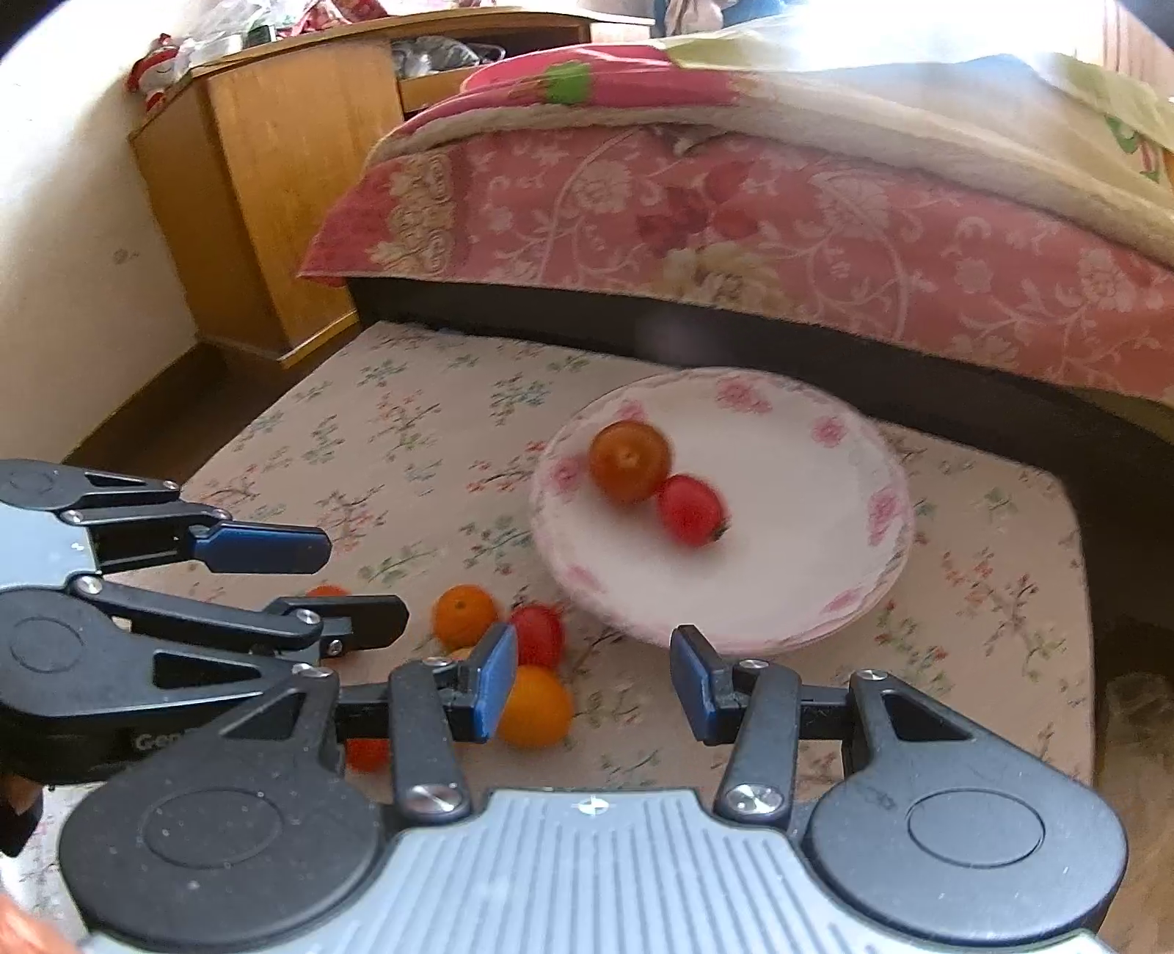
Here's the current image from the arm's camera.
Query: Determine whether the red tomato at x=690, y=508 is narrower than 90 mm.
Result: Yes.
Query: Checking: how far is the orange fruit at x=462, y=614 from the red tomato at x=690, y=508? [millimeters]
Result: Roughly 110 mm.
